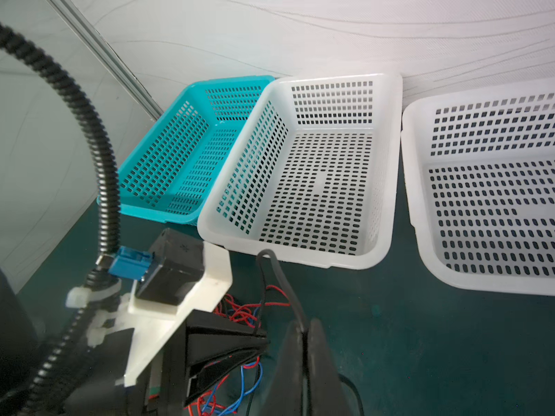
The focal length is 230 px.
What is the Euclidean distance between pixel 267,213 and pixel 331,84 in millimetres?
About 266 millimeters.
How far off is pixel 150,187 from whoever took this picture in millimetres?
About 548 millimeters.
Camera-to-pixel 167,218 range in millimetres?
About 381 millimeters.
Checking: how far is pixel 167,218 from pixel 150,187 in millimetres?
About 208 millimeters.
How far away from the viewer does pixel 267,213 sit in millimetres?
About 440 millimeters.
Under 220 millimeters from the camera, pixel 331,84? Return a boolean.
False
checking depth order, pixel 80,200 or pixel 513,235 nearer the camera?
Pixel 513,235.
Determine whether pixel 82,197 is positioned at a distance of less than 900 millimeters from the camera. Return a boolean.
True
